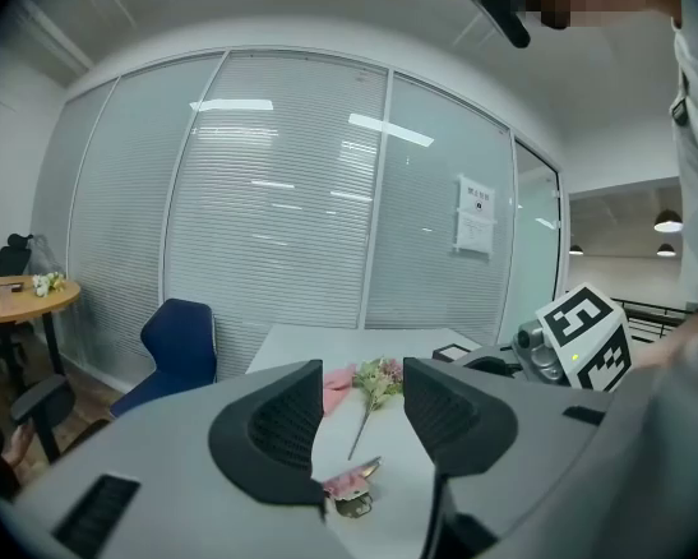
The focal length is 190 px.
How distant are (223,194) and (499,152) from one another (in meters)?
1.865

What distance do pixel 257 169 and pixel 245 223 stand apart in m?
0.285

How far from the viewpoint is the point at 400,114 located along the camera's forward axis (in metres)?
0.910

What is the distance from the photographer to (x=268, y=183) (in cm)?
86.4

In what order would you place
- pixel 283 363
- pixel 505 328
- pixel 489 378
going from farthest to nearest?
pixel 505 328
pixel 283 363
pixel 489 378

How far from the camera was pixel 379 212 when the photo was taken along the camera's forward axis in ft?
3.167

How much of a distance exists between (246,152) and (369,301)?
1014 millimetres

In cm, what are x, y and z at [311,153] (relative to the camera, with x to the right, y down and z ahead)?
(-20.0, -64.3, 87.7)

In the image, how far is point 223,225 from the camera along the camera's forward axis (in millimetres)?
855

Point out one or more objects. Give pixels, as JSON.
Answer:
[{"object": "bracket", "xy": [352, 497]}]

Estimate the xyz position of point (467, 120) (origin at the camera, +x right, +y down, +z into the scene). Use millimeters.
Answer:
(833, -1142, 977)

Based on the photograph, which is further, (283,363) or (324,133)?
(324,133)

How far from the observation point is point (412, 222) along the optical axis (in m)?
0.998

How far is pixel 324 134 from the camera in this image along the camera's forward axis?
0.872 meters

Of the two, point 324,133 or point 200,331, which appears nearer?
point 200,331

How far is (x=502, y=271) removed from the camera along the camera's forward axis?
114.6cm

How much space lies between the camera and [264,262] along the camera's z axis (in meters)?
0.908

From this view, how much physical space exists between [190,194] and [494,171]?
192.0 centimetres
